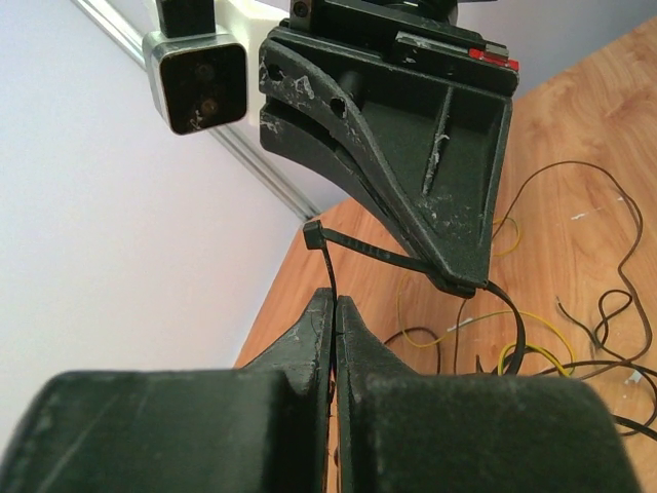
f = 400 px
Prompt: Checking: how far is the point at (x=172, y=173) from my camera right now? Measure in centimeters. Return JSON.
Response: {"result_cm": 72.4}

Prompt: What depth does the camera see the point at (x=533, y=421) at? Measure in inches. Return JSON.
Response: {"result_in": 1.2}

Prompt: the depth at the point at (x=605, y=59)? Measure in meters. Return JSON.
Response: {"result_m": 0.487}

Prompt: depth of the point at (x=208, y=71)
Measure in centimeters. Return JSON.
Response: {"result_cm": 18.5}

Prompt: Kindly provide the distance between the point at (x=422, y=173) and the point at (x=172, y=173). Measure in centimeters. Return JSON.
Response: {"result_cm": 67.4}

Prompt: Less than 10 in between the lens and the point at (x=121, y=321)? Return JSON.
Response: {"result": false}

